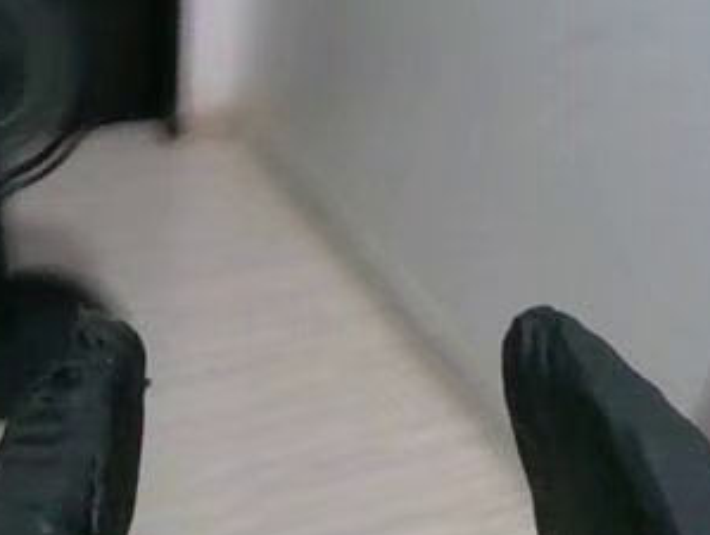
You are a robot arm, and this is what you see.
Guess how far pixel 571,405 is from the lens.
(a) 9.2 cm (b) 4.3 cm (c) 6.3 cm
a
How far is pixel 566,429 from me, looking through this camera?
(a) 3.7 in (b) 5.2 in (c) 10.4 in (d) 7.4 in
a
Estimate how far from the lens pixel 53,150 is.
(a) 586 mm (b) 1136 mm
b
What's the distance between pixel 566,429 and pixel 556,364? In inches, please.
0.3 in
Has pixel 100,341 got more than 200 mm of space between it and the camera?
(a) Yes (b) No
b
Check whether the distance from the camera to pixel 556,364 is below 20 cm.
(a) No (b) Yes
b
